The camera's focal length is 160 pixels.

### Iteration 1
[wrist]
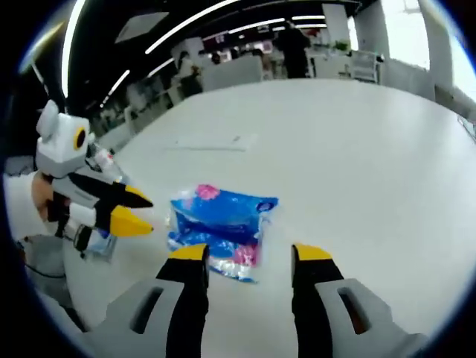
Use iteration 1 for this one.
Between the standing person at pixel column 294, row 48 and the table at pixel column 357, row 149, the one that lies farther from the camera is the standing person.

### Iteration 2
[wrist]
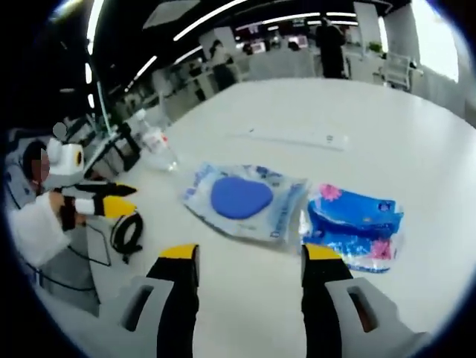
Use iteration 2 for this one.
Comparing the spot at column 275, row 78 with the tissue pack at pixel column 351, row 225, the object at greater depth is the spot at column 275, row 78.
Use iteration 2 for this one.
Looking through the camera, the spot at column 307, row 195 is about 18.3 centimeters away.
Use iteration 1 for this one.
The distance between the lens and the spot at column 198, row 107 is 66.3 centimeters.
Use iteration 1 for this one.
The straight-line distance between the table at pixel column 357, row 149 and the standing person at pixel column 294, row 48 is 247.3 centimeters.
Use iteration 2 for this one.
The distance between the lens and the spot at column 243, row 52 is 224.0 centimeters.
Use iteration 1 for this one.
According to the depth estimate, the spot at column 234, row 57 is 268.8 centimeters from the camera.
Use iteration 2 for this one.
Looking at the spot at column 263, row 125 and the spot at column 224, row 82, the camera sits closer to the spot at column 263, row 125.
